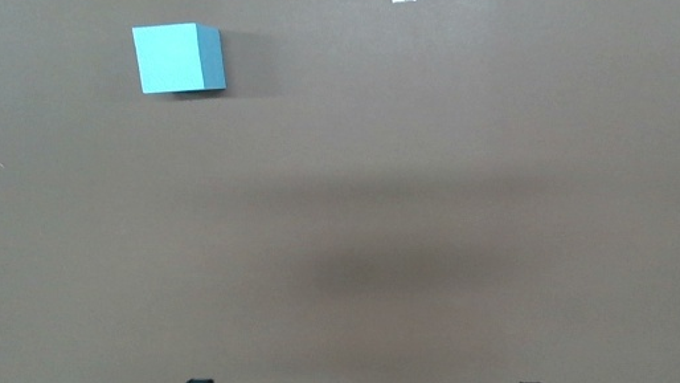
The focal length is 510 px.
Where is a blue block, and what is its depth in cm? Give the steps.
Pixel: (180, 58)
Endpoints: (138, 60), (221, 54)
Span in the image = √((221 − 138)² + (60 − 54)²) = 83 px
True span ≈ 7.6 cm
Depth = focal length × true span ÷ span in the image = 510 × 7.6 ÷ 83 = 46.7 cm
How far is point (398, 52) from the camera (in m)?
0.520
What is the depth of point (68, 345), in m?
0.608
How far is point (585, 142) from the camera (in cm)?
54.1
